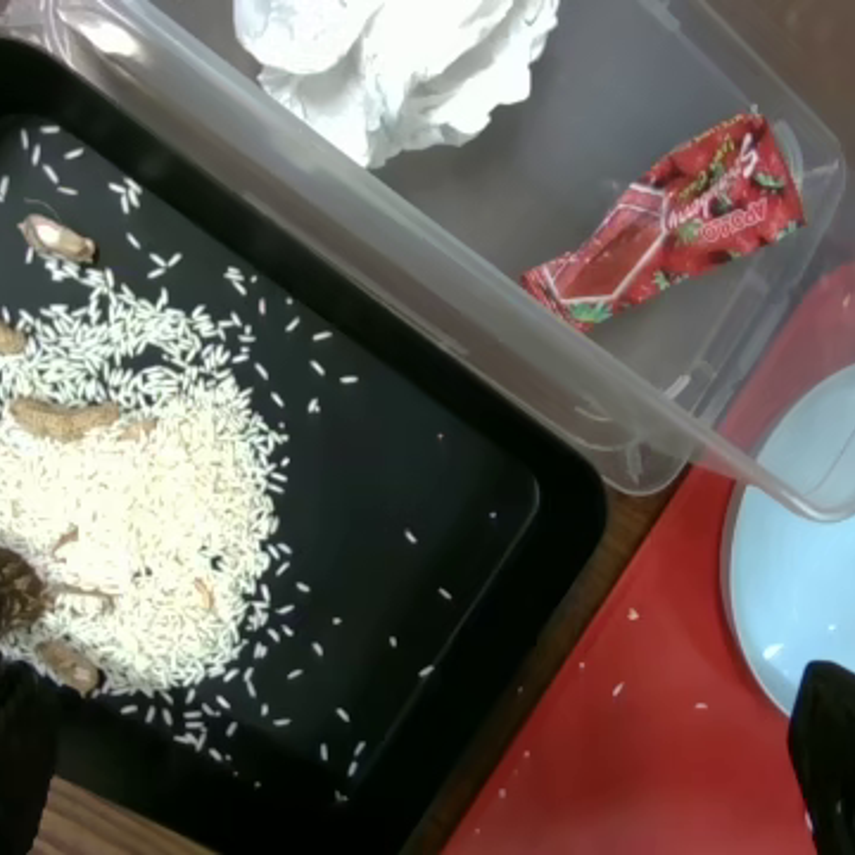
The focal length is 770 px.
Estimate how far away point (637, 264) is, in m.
0.308
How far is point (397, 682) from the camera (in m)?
0.316
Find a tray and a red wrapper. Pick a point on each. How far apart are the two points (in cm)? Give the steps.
Tray: at (647, 770), depth ≈ 35.3 cm
Red wrapper: at (711, 205), depth ≈ 31.9 cm
Offset across the image ≈ 25.1 cm
Depth offset = 35.3 − 31.9 = 3.4 cm
Distance = √(offset across the image² + depth offset²) = √(25.1² + 3.4²) = 25.3 cm
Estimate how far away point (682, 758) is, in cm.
35.8
